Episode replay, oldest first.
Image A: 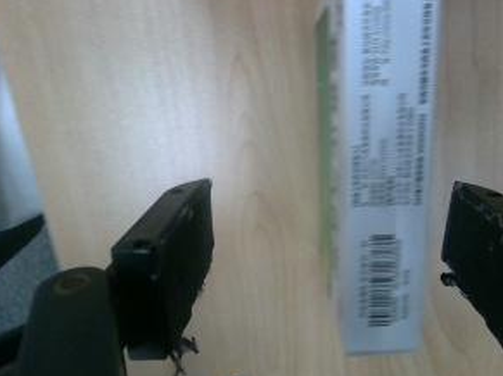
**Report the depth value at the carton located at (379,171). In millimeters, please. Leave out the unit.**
120

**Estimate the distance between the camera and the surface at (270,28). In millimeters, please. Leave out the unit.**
198

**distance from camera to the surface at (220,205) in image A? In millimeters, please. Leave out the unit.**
226

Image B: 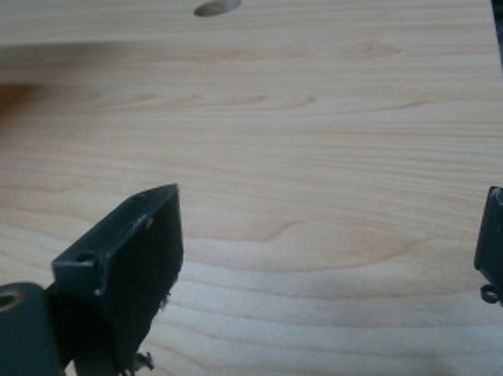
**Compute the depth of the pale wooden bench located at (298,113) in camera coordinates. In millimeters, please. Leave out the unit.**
224

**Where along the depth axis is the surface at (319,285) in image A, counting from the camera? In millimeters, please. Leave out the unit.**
236

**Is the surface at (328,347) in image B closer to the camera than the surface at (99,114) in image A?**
yes

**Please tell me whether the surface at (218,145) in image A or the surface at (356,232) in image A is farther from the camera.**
surface at (218,145) in image A

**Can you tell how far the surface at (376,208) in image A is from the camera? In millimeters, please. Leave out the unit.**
123

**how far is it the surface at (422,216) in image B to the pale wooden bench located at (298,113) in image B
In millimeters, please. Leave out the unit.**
102

